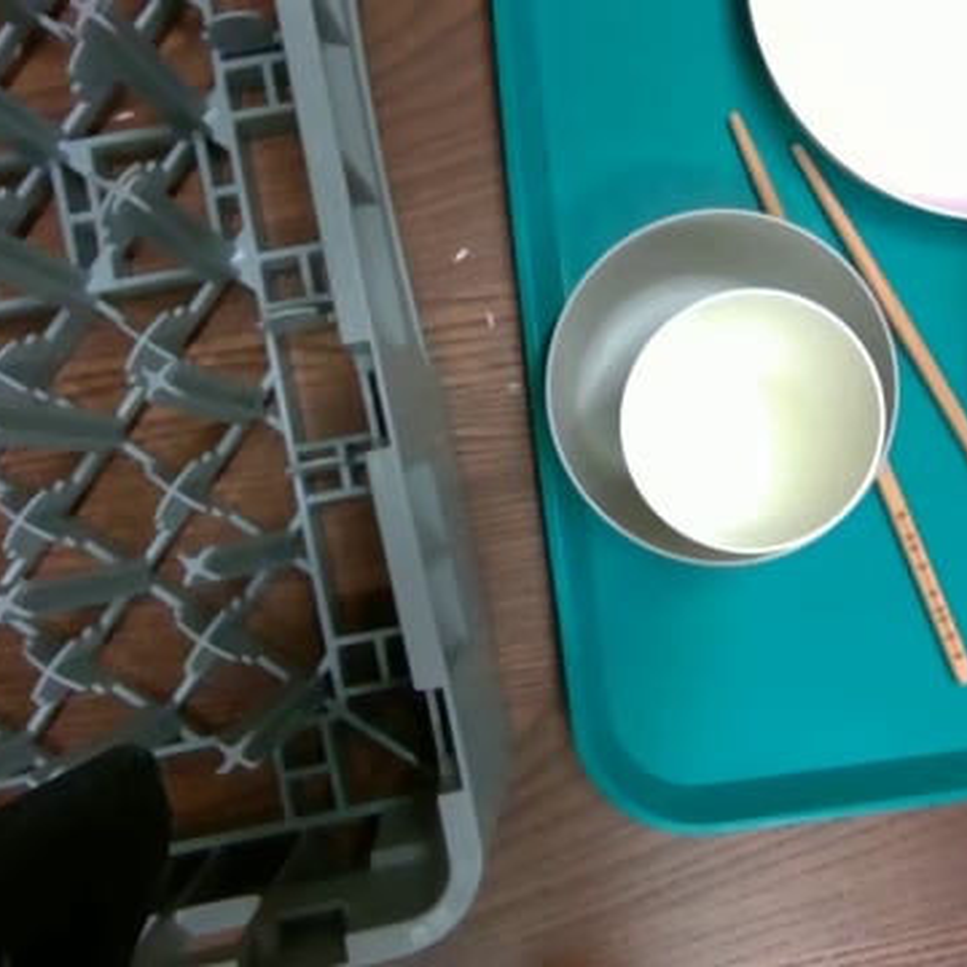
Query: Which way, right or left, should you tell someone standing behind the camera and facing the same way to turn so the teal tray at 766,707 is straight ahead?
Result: right
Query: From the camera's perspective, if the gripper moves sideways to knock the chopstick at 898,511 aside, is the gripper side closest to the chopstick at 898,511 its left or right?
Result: right
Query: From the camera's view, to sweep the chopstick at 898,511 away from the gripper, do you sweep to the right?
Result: yes
